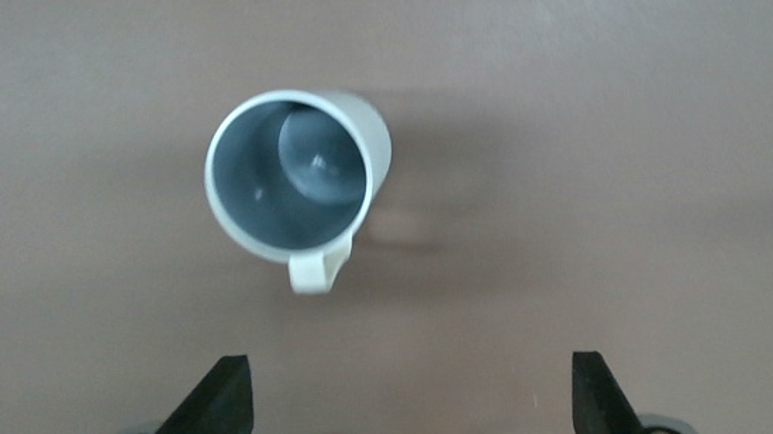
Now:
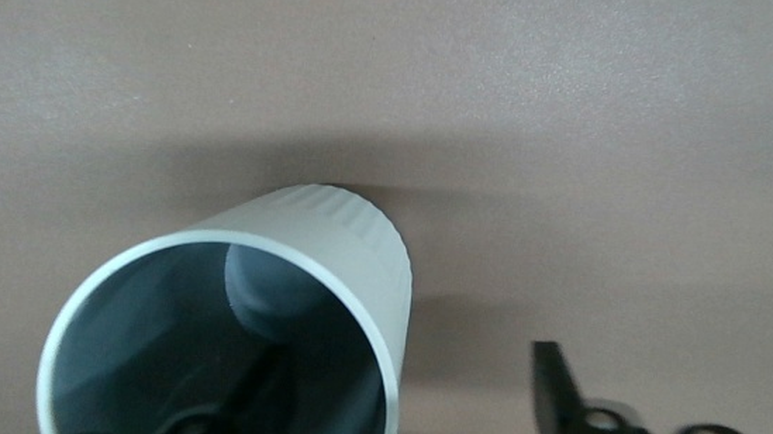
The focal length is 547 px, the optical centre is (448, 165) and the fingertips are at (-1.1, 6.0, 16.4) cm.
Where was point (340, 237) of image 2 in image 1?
[343, 95]
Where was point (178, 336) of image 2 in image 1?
[253, 168]
